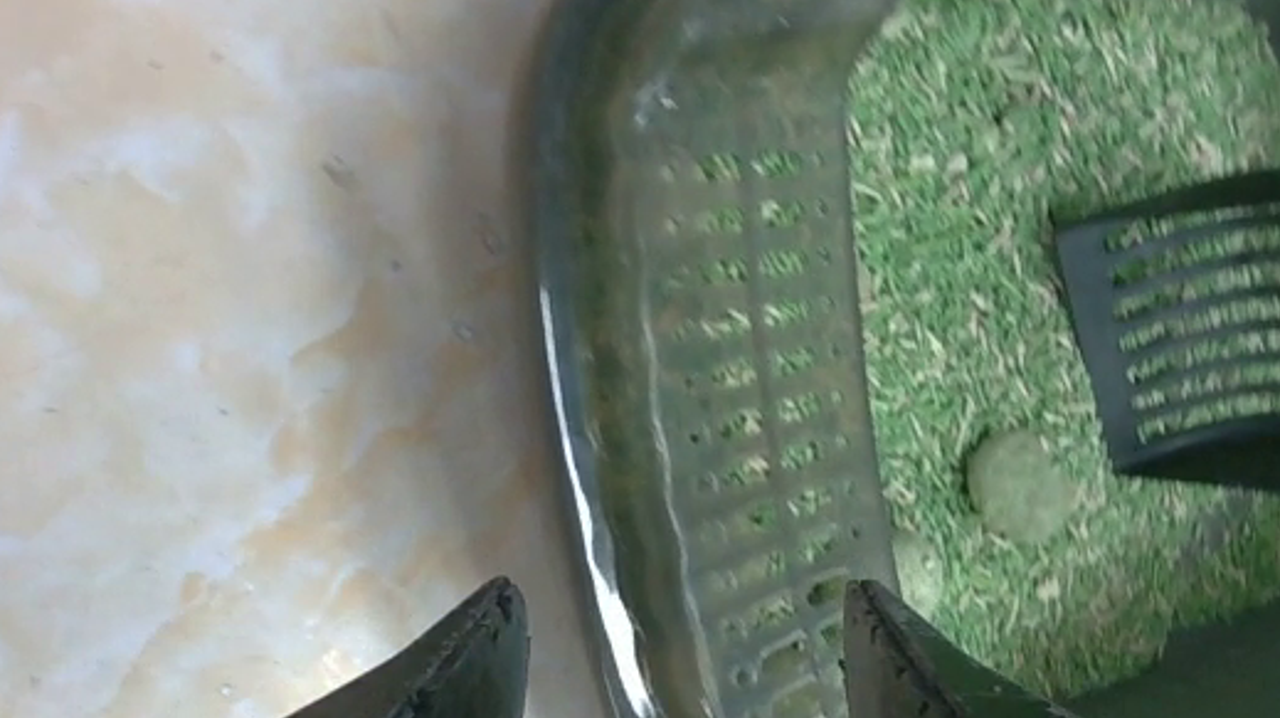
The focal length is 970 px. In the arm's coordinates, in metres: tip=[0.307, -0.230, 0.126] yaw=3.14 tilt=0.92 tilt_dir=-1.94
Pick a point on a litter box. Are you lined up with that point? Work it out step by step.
Litter box: pixel (709, 30)
Going straight down, the gripper lands at: (589, 571)
Offset right in the image ≈ 0.019 m
Offset up in the image ≈ 0.103 m
Image right, in the arm's axes = (cos(yaw), sin(yaw)) = (cos(3.14), sin(3.14)) = (-1.000, 0.002)
Image up, in the arm's axes = (-sin(yaw), cos(yaw)) = (-0.002, -1.000)
Move = offset right × image right + offset up × image up = 0.019 × (-1.000, 0.002) + 0.103 × (-0.002, -1.000) = (-0.019, -0.103) m
New position = tip + move = (0.307, -0.230) + (-0.019, -0.103) = (0.288, -0.333) m
Length of the move = √((-0.019)² + (-0.103)²) = 0.105 m
Lined up (within 0.02 m)? 0.105 ≥ 0.02, so no
